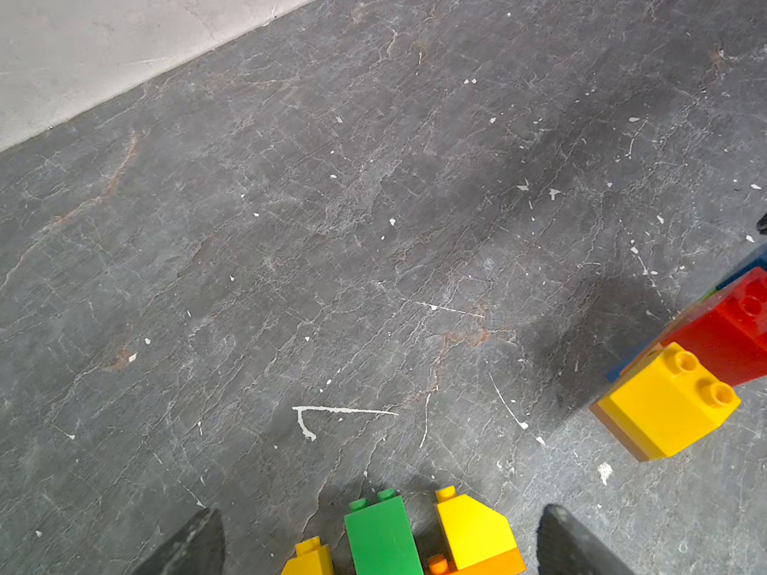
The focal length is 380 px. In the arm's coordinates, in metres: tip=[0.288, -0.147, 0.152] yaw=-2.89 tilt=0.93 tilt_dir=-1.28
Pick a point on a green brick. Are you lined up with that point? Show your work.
Green brick: at (377, 525)
Where the gripper would land, going straight down: (390, 527)
Offset right in the image: about -0.006 m
Offset up in the image: about 0.001 m
Image right, in the arm's axes = (cos(yaw), sin(yaw)) = (cos(-2.89), sin(-2.89)) = (-0.969, -0.249)
Image up, in the arm's axes = (-sin(yaw), cos(yaw)) = (0.249, -0.969)
Move = offset right * image right + offset up * image up = -0.006 * (-0.969, -0.249) + 0.001 * (0.249, -0.969) = (0.006, 0.001) m
New position = tip + move = (0.288, -0.147) + (0.006, 0.001) = (0.294, -0.146) m
Distance to move = sqrt(0.006^2 + 0.001^2) = 0.006 m
Lined up (within 0.02 m)? 0.006 < 0.02, so yes
